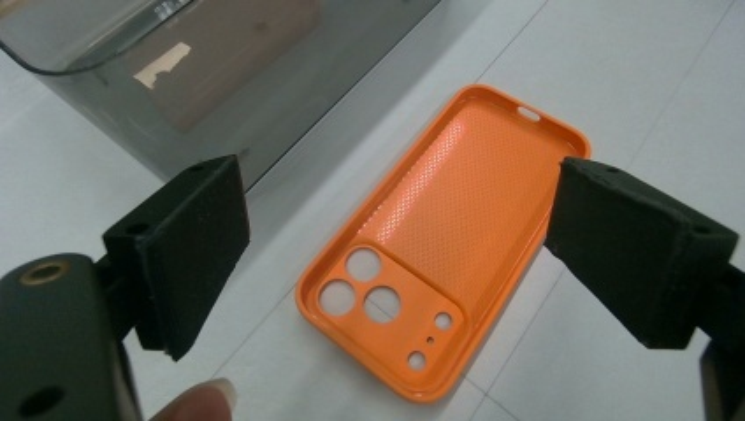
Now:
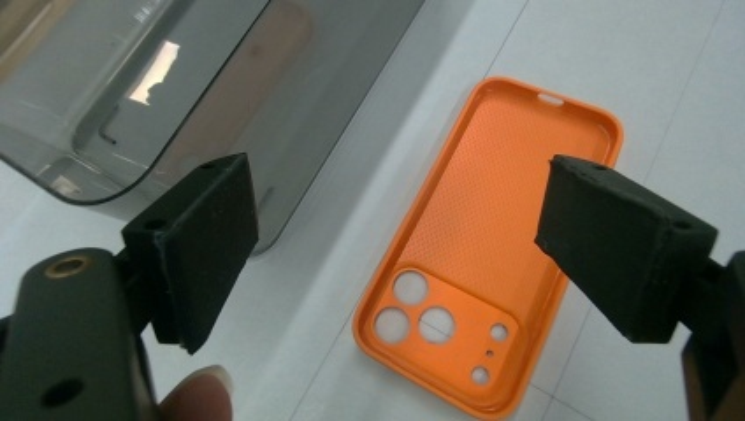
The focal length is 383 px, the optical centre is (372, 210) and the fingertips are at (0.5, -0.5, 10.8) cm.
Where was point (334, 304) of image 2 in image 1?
[283, 269]
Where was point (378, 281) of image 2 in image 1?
[330, 252]
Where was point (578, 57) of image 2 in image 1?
[561, 83]
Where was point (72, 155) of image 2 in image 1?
[64, 79]
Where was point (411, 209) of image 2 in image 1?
[377, 188]
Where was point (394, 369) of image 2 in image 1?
[332, 342]
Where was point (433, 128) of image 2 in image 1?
[414, 123]
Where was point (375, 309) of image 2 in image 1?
[323, 280]
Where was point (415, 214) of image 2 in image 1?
[379, 197]
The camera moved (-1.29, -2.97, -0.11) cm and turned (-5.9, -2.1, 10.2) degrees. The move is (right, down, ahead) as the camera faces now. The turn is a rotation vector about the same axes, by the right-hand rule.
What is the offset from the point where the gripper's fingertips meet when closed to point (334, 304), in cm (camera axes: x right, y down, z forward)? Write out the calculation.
Same point in image 1: (283, 269)
Lens distortion: small
Corrected for the turn = (283, 269) rotated by (5.9, 2.1, -10.2) degrees = (307, 242)
Parallax in y = 242 - 304 = -62 px
Pixels from centre = 242 - 210 = 32 px
Depth = (focal length * move down - pixels from centre * move ahead) / parallax = (383 * (-2.97) - 32 * (-0.11)) / (-62) = (-1137.51 - (-3.52)) / (-62) = -1133.99 / (-62) = 18.3 cm
Right of the camera = (x - centre x) * depth / focal length = (334 - 372) * 18.3 / 383 = -1.8 cm
Down from the camera = (y - centre y) * depth / focal length = (304 - 210) * 18.3 / 383 = 4.5 cm
From the fingertips = (right, down, depth) - fingertips = (-1.8, 4.5, 18.3) - (0.5, -0.5, 10.8) = (-2.3, 5.0, 7.5) cm
Between the fingers? no
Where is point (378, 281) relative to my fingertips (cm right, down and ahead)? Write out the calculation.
Same point in image 1: (330, 252)
Lens distortion: small
Corrected for the turn = (330, 252) rotated by (5.9, 2.1, -10.2) degrees = (349, 218)
Parallax in y = 218 - 281 = -63 px
Pixels from centre = 218 - 210 = 8 px
Depth = (focal length * move down - pixels from centre * move ahead) / parallax = (383 * (-2.97) - 8 * (-0.11)) / (-63) = (-1137.51 - (-0.88)) / (-63) = -1136.63 / (-63) = 18.0 cm
Right of the camera = (x - centre x) * depth / focal length = (378 - 372) * 18.0 / 383 = 0.3 cm
Down from the camera = (y - centre y) * depth / focal length = (281 - 210) * 18.0 / 383 = 3.3 cm
From the fingertips = (right, down, depth) - fingertips = (0.3, 3.3, 18.0) - (0.5, -0.5, 10.8) = (-0.2, 3.8, 7.2) cm
Between the fingers? no
